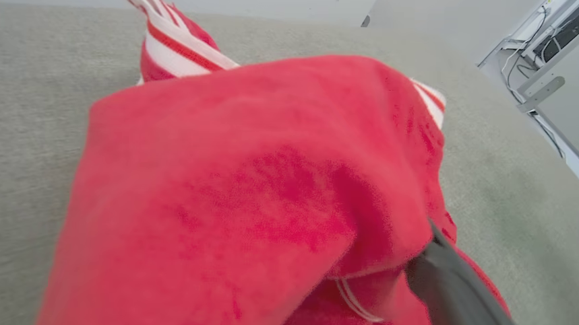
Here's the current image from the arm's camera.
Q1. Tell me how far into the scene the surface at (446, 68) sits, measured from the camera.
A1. 44.9 centimetres.

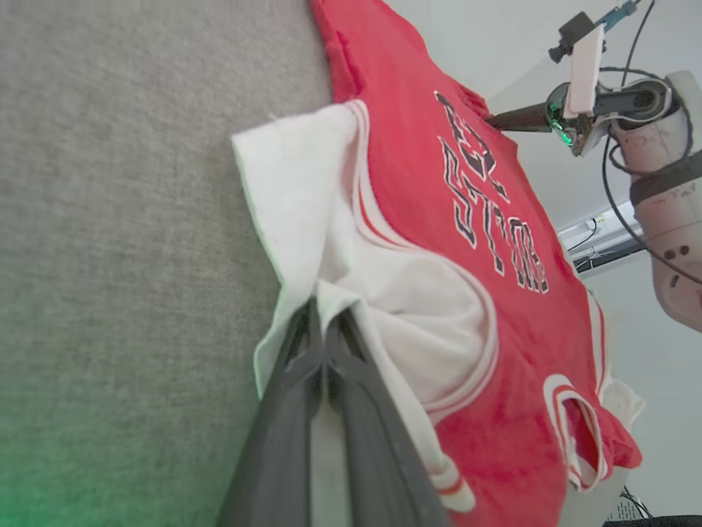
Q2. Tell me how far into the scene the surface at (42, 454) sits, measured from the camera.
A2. 5.7 centimetres.

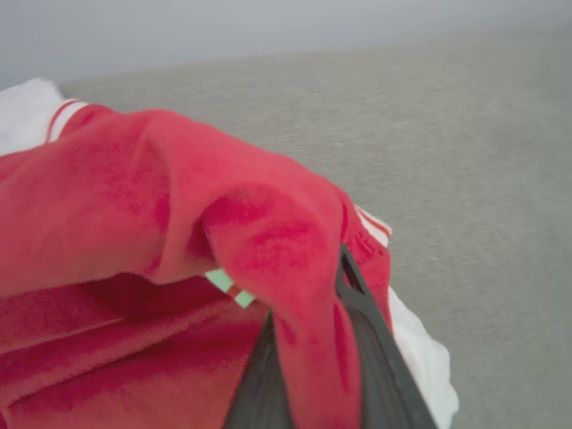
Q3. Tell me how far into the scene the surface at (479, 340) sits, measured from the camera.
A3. 20.0 centimetres.

